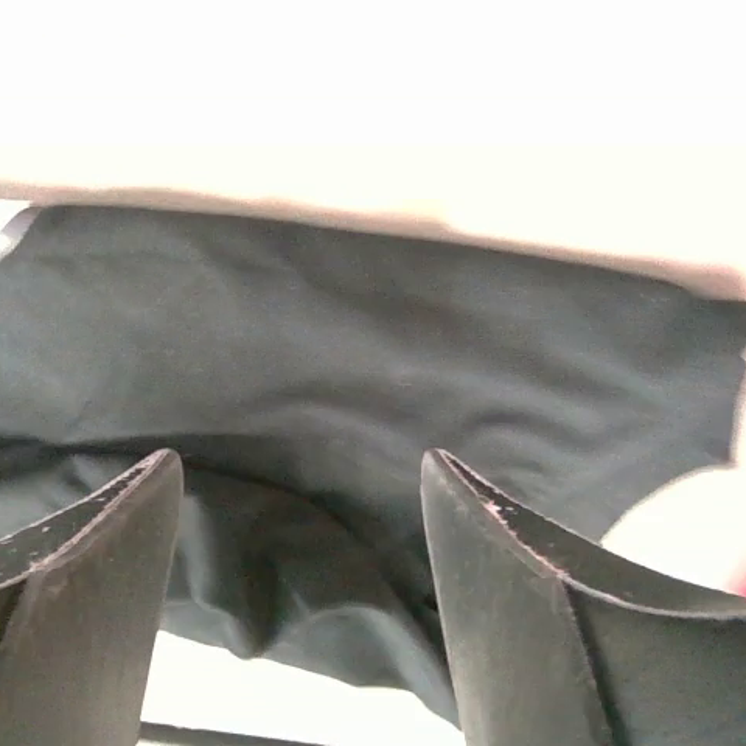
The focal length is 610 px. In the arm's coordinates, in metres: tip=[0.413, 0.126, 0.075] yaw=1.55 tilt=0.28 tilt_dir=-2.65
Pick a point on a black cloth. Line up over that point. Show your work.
Black cloth: at (300, 358)
Where the gripper would land: (326, 343)
Error right in the picture ≈ -0.008 m
Error up in the picture ≈ -0.006 m
Picture right, in the arm's axes = (cos(yaw), sin(yaw)) = (cos(1.55), sin(1.55)) = (0.021, 1.000)
Picture up, in the arm's axes = (-sin(yaw), cos(yaw)) = (-1.000, 0.021)
Move = error right × picture right + error up × picture up = -0.008 × (0.021, 1.000) + (-0.006) × (-1.000, 0.021) = (0.006, -0.008) m
Target = tip + move = (0.413, 0.126) + (0.006, -0.008) = (0.419, 0.118) m
Distance to move = √(0.006² + (-0.008)²) = 0.010 m
Lined up before moving (within 0.02 m)? 0.010 < 0.02, so yes
